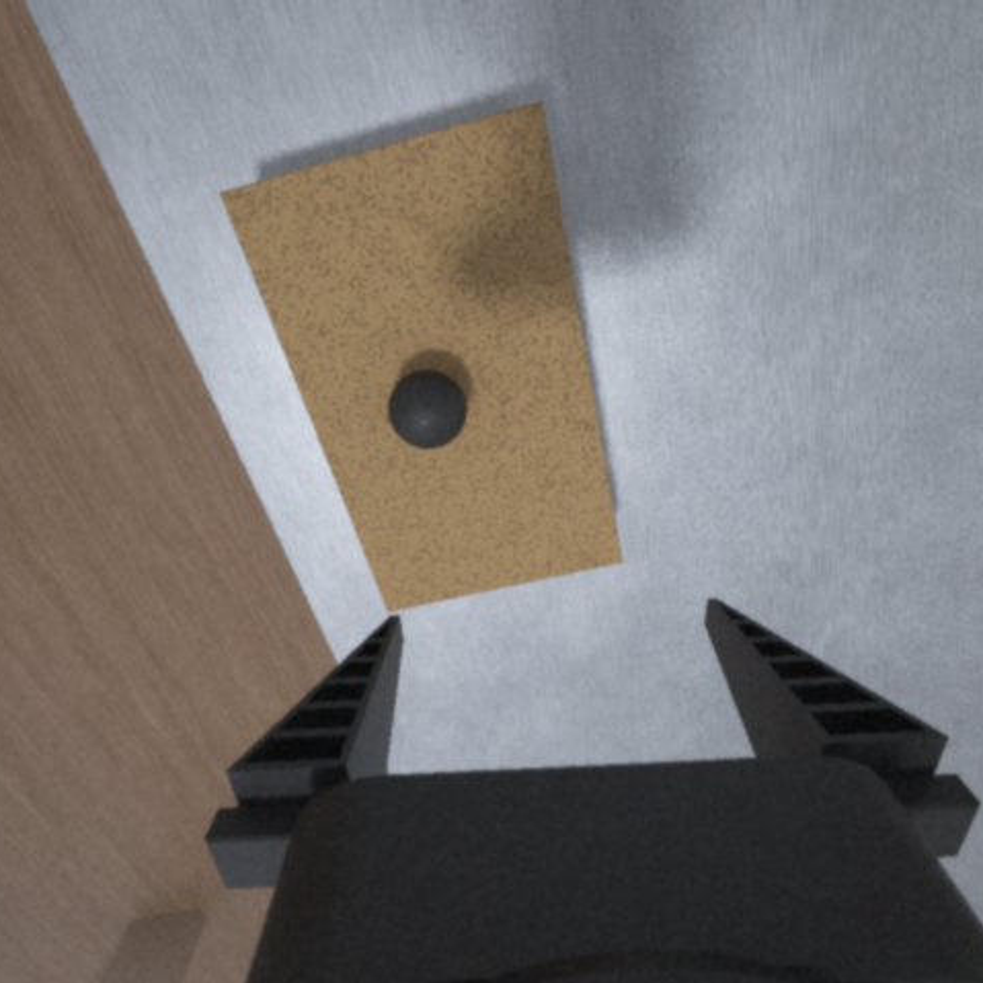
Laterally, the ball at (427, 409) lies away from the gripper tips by 4.5 cm to the left.
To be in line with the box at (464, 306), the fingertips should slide 2.8 cm to the left.
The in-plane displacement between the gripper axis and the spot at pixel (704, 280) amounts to 11.0 cm to the right and 5.2 cm up.
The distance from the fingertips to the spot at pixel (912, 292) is 34.1 cm.
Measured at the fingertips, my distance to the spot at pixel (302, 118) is 29.7 cm.
